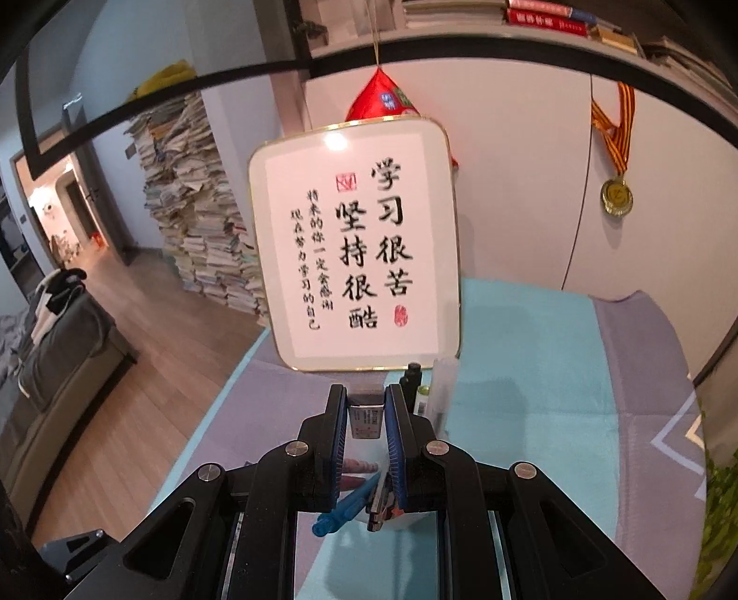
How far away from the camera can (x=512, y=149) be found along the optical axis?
38.6cm

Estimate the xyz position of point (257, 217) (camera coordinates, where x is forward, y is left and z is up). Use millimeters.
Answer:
(263, 109, 82)

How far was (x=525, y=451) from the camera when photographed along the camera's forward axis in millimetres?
199

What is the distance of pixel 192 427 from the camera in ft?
2.694

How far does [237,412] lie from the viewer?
0.895 feet

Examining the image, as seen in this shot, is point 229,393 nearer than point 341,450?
No

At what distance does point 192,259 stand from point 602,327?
4.956 feet

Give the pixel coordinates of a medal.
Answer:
(616, 196)

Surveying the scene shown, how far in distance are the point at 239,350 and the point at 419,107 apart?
3.445ft

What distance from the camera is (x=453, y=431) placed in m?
0.229

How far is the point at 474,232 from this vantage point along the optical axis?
52.0cm

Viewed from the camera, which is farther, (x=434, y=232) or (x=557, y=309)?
(x=557, y=309)

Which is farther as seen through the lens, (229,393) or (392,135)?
(229,393)

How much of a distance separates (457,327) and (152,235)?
9.380ft

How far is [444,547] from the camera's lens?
1.72 inches

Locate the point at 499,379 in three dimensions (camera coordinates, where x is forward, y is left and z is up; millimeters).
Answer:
(260, -131, -77)

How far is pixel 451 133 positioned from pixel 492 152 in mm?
75

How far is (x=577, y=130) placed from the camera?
12.06 inches
